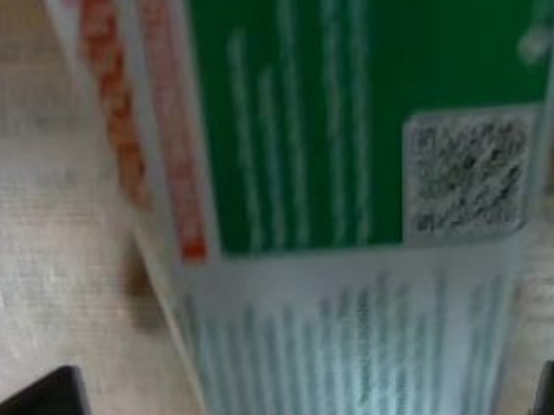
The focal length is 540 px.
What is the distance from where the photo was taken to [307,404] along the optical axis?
7.0cm

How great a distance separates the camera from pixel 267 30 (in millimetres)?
48

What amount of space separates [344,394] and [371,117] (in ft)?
0.122

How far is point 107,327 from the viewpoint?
0.357 ft

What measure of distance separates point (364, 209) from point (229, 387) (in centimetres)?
3.1

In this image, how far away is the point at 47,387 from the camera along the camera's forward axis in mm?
87

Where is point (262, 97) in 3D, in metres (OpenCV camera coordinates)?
(-0.001, -0.010, 0.050)

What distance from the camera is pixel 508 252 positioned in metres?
0.058

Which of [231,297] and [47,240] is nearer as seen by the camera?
[231,297]

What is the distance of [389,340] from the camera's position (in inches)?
2.52

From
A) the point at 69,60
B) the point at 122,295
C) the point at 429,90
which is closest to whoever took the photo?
the point at 429,90

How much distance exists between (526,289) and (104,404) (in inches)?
3.56

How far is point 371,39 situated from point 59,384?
0.244 ft

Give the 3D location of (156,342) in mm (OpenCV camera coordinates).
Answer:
(-24, 27, 110)

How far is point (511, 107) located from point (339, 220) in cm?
2.0

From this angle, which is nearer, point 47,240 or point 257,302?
point 257,302

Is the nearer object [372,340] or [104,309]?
[372,340]

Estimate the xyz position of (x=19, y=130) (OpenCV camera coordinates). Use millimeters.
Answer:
(-41, -12, 89)

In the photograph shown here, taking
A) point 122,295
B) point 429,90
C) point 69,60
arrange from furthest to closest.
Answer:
point 122,295, point 69,60, point 429,90

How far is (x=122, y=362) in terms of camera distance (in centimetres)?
11.3

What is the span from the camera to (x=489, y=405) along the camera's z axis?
2.88 inches

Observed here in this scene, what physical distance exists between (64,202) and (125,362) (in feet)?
0.123

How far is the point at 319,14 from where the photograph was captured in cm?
4.7
